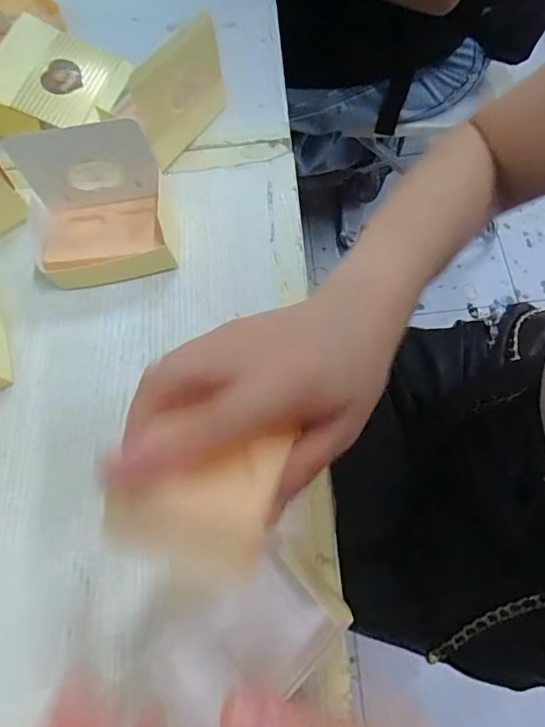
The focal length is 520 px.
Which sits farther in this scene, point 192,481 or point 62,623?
point 62,623

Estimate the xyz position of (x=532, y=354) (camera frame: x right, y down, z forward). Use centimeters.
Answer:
(23.1, -0.9, 45.1)

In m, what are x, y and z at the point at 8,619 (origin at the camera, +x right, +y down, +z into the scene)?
(-0.167, 0.159, 0.370)

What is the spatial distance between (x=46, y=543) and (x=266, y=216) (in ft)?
0.95

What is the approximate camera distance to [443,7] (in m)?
0.56

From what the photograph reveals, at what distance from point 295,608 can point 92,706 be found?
170 millimetres

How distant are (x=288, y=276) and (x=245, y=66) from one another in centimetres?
24.2

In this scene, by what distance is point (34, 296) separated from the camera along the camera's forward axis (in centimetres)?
43.4

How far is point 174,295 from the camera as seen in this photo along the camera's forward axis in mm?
422

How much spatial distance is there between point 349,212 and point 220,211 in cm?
81.7

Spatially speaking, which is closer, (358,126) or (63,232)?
(63,232)

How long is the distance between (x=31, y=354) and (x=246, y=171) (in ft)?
0.76

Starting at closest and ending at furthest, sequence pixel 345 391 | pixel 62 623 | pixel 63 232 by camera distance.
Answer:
1. pixel 345 391
2. pixel 62 623
3. pixel 63 232

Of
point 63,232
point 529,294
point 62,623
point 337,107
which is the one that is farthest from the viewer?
point 529,294

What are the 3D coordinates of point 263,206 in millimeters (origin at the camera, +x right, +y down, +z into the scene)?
(-8, -137, 443)

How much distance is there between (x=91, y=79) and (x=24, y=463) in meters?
0.32

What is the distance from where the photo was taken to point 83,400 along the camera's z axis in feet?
1.33

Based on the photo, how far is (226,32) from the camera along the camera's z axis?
50.9 cm

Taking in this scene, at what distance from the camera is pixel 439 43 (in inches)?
27.00

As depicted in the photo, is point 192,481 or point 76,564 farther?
point 76,564

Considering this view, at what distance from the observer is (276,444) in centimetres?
21.4

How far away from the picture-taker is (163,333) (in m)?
0.41

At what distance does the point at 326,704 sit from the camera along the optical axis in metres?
0.33
